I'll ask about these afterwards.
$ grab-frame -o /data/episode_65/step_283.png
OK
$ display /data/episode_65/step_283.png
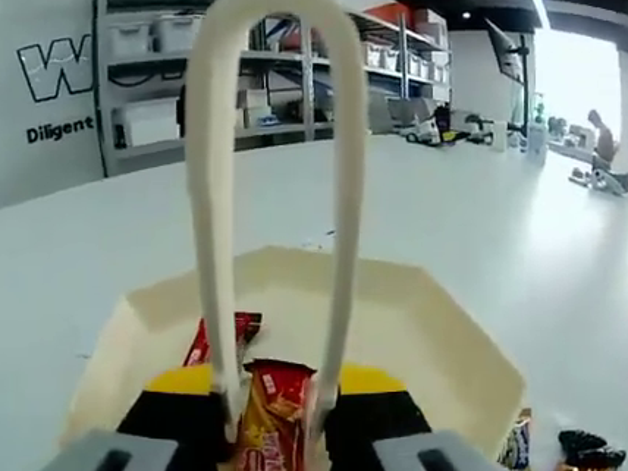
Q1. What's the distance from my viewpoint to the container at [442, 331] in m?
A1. 0.155 meters from the camera.

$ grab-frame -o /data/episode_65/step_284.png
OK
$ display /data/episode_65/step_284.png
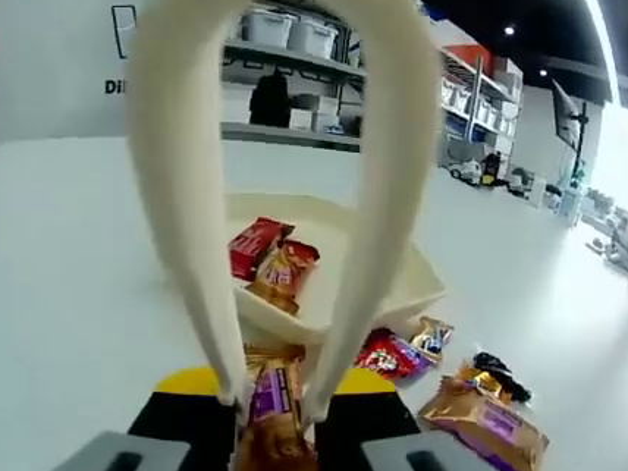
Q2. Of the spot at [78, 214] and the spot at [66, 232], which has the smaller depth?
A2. The spot at [66, 232], it seems.

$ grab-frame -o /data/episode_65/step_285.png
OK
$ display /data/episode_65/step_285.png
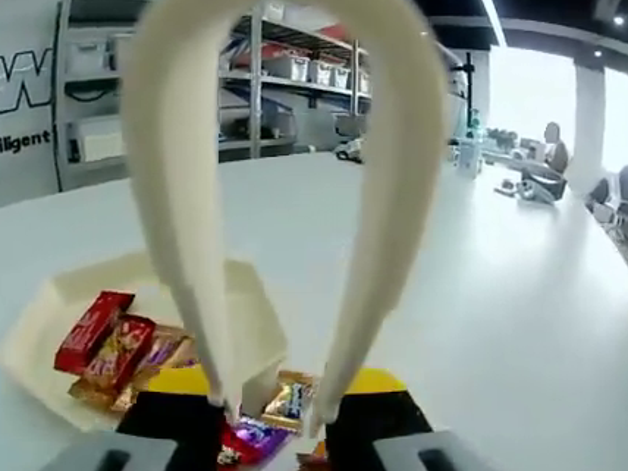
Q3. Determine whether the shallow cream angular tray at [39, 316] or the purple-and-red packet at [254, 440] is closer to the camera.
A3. The purple-and-red packet sits closer.

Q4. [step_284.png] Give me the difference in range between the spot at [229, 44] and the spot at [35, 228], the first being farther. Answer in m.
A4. About 1.354 meters further away.

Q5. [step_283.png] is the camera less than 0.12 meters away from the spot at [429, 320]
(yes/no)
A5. No.

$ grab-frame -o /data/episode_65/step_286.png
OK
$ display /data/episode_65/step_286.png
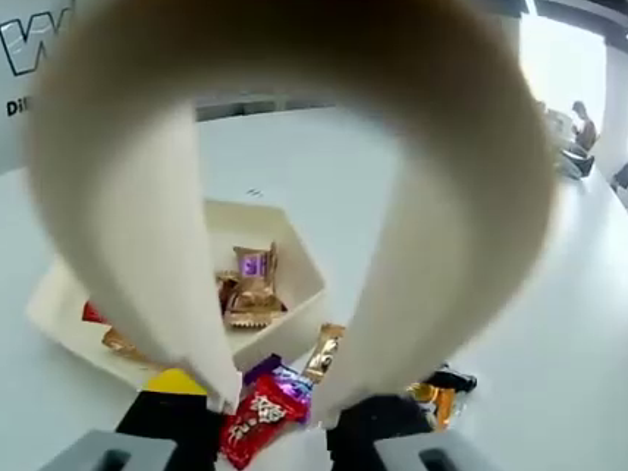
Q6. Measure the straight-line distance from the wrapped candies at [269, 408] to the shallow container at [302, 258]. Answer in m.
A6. It comes to 0.104 meters.

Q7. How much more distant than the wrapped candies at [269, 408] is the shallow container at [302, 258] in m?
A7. The shallow container at [302, 258] is 0.079 meters farther back.

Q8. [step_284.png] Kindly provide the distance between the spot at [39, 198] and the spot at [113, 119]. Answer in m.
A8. Just about 2.098 meters.

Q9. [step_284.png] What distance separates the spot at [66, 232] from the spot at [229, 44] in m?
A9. Straight line: 1.785 meters.

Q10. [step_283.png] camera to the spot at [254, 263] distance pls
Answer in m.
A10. It's roughly 0.212 meters from the lens.

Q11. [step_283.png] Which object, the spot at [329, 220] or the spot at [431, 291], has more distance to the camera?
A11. The spot at [329, 220] lies farther out.

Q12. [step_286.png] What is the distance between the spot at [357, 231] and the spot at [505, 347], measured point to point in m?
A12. I'd say 0.180 meters.

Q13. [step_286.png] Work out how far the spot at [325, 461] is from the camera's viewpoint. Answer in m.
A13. That's 0.118 meters.

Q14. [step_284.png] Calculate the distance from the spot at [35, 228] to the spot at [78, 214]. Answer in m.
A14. Approximately 0.051 meters.

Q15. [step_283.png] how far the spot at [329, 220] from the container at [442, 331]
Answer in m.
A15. It comes to 0.220 meters.

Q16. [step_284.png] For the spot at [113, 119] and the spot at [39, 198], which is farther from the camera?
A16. The spot at [113, 119] is the farther one.

